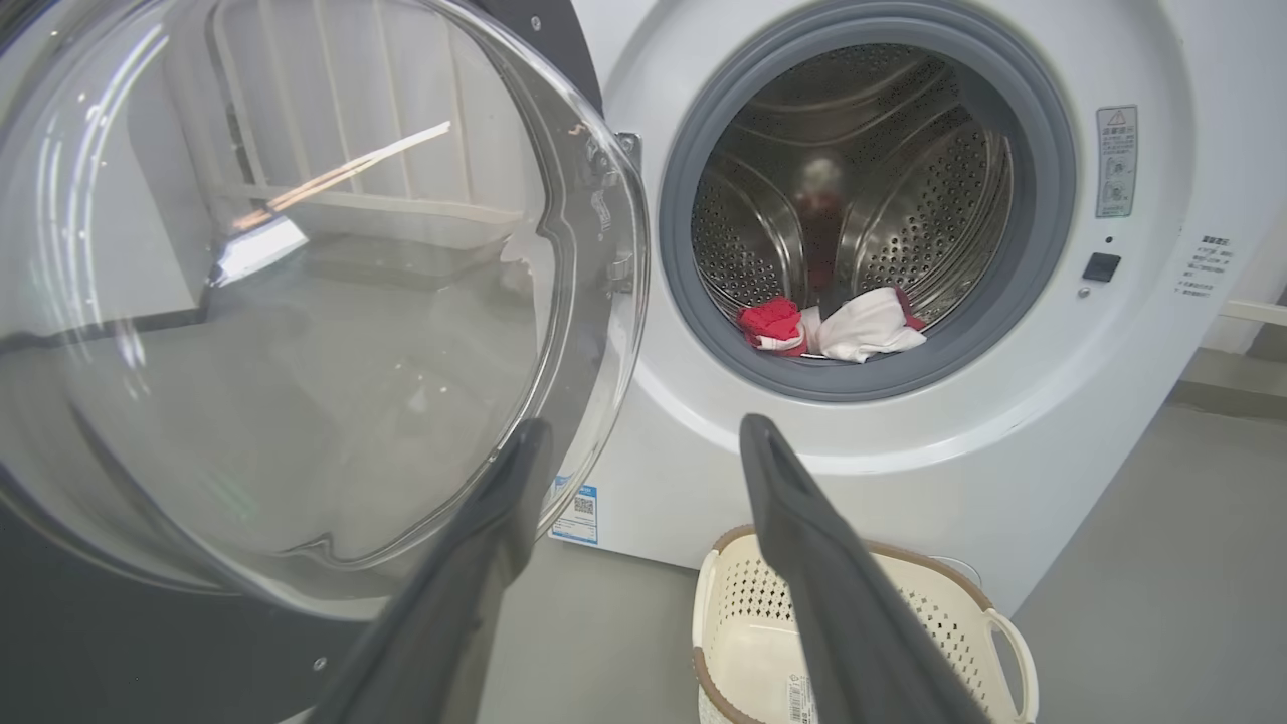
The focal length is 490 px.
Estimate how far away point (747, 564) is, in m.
0.577
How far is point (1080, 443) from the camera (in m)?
0.444
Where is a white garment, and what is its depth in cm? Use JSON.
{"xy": [865, 330], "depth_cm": 52.6}
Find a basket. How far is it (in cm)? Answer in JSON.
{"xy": [748, 655], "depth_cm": 56.7}
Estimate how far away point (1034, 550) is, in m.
0.510
